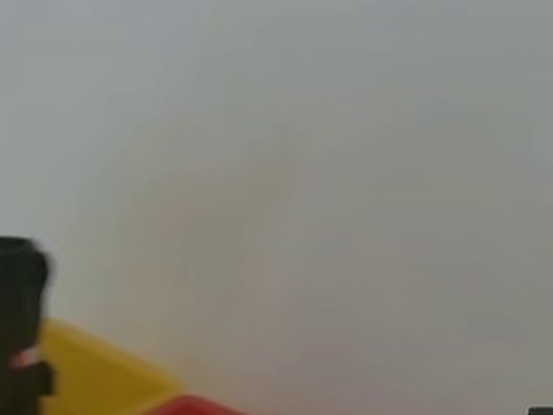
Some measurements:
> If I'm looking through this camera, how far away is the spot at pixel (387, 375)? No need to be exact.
44 centimetres.
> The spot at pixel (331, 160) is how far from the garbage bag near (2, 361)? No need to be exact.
24 centimetres.
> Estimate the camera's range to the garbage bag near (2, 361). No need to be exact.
44 centimetres.
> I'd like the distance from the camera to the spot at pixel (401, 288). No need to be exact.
42 centimetres.
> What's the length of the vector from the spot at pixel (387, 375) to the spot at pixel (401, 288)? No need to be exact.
7 centimetres.
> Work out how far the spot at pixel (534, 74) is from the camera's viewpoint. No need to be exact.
33 centimetres.
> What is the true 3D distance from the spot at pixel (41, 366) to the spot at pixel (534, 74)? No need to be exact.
35 centimetres.
